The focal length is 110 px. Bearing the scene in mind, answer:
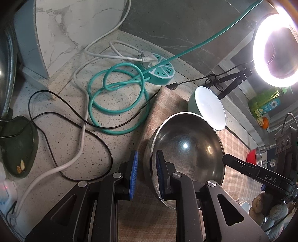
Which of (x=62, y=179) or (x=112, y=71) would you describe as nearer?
(x=62, y=179)

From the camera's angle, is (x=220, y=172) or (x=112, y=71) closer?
(x=220, y=172)

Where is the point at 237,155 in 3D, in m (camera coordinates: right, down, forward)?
(0.318, 0.111, 0.297)

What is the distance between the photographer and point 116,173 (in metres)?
0.08

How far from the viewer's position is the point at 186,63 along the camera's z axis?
0.34m

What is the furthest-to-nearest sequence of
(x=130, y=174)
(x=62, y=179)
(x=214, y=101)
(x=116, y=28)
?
(x=116, y=28), (x=214, y=101), (x=62, y=179), (x=130, y=174)

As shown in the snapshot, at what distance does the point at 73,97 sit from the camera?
209mm

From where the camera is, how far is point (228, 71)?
38.3 cm

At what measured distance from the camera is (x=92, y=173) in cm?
17.4

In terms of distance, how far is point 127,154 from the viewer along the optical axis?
0.21 meters

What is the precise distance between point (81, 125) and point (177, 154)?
0.603 feet

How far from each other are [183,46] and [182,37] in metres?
0.03

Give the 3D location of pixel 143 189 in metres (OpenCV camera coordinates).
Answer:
(-0.006, 0.110, 0.167)

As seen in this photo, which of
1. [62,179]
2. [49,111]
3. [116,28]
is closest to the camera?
[62,179]

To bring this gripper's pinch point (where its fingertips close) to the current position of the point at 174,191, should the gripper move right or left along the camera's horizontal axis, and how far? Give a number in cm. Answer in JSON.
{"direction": "right", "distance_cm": 2.0}

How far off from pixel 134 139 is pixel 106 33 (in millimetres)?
312

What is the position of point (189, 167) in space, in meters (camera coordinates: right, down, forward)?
(0.073, 0.076, 0.179)

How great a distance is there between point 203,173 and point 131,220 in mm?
149

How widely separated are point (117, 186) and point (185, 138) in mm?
146

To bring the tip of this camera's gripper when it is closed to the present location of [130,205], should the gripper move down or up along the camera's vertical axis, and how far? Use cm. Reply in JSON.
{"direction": "down", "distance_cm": 9.7}

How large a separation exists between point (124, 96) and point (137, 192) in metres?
0.20

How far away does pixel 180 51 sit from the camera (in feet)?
1.03

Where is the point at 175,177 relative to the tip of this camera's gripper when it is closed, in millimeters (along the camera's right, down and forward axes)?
(21, 4, -55)

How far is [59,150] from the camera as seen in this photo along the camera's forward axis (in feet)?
0.53

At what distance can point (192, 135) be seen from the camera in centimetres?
18.9

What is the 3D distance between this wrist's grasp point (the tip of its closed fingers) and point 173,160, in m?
0.06
